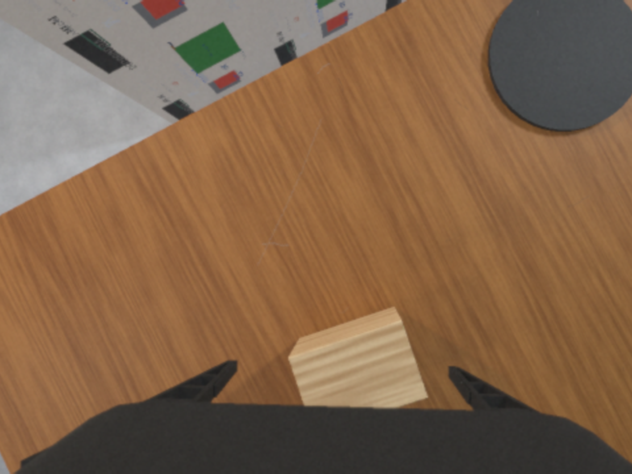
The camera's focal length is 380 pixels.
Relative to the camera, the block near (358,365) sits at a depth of 191 millimeters.
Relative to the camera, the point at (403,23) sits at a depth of 226 millimeters.
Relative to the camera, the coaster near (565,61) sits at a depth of 212 millimeters.
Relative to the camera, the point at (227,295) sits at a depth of 238 millimeters.
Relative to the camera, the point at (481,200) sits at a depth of 221 millimeters.
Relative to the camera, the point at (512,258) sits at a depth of 219 millimeters.
